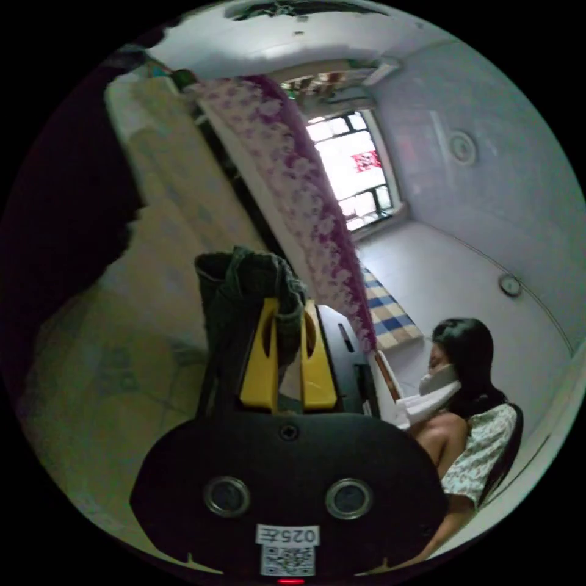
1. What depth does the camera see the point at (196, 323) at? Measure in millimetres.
about 392mm
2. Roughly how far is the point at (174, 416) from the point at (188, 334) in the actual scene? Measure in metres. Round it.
about 0.19m
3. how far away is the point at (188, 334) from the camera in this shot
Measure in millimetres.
about 355mm
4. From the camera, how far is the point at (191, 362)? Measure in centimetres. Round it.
about 33cm
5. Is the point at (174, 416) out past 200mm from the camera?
yes
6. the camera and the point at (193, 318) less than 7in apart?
no
